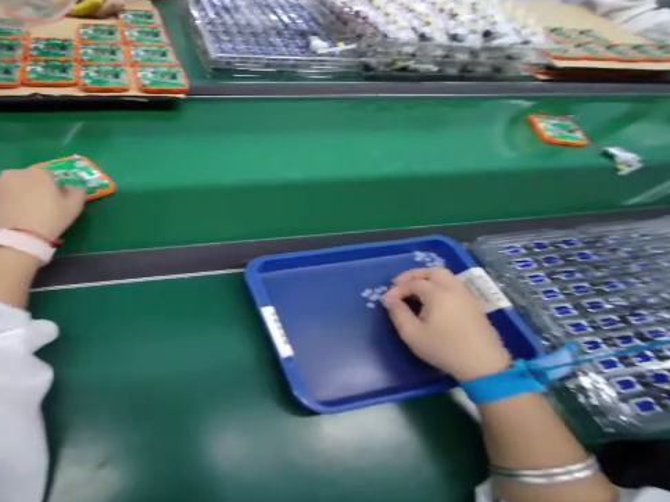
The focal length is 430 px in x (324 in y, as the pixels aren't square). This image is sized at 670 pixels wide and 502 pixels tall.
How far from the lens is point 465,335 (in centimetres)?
35.0

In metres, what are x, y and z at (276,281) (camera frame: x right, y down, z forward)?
(-0.050, 0.035, 0.371)

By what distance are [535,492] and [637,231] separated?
398 mm

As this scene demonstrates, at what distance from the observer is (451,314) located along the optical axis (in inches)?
14.13

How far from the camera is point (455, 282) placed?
0.39m

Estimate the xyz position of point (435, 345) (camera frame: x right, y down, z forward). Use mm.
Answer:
(69, 92, 351)

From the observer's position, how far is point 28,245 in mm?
267

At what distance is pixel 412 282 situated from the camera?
0.41 m

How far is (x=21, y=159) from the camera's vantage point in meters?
0.64

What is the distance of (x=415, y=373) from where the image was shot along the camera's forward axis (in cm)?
37.4

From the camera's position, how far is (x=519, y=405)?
1.060 feet

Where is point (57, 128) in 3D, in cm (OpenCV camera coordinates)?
(-45.9, -27.8, 63.2)

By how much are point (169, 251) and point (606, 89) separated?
3.157 ft

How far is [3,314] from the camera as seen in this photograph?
0.23 m
